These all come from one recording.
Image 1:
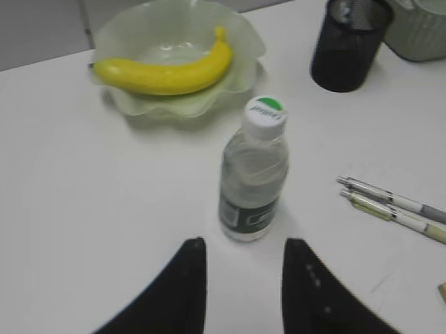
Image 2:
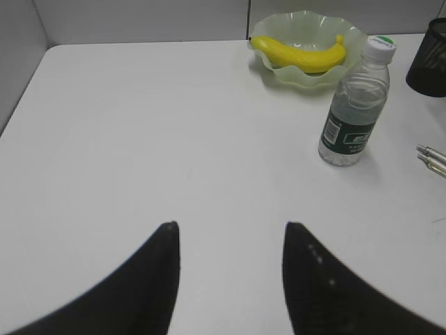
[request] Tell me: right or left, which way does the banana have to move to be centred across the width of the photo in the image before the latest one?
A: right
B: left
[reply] A
